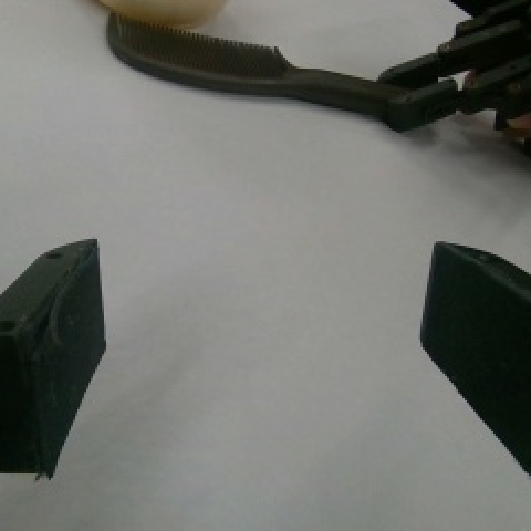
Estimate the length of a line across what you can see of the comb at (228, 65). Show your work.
Actual size ≈ 17.2 cm
Opposite edges: (109, 40), (390, 99)
Apparent size = √((390 - 109)² + (99 - 40)²) = 287 px
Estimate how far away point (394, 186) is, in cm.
27.3
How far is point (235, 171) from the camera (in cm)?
23.1
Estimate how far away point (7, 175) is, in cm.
18.2
